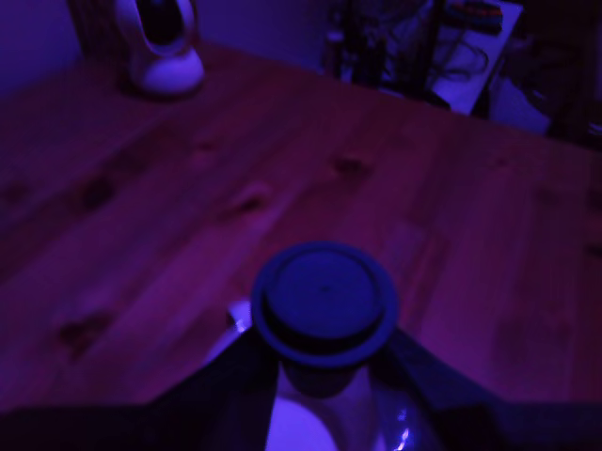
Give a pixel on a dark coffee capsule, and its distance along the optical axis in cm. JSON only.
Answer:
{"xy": [324, 303], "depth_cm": 9.4}

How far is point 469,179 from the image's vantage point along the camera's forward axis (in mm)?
408

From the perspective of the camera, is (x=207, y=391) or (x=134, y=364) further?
(x=134, y=364)

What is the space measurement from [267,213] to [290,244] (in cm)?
4.1

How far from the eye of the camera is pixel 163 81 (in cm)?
47.0

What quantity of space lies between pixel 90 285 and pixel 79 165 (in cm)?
14.8

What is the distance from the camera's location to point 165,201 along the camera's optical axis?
14.75 inches

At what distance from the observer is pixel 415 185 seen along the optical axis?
1.313 ft

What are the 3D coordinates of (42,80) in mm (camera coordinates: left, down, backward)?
(311, -178, -508)

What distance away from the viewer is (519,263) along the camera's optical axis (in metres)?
0.338

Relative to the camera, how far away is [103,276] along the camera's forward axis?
1.043ft

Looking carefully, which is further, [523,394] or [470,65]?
[470,65]

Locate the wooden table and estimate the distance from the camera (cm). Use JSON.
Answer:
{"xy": [188, 216], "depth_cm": 36.3}

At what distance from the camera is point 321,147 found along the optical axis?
1.432ft

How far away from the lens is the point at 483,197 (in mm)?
391

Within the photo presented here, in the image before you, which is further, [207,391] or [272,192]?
[272,192]

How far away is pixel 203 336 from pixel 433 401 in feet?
0.765

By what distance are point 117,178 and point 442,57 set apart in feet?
3.968

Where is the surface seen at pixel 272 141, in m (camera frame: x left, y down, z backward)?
(0.033, -0.092, -0.442)
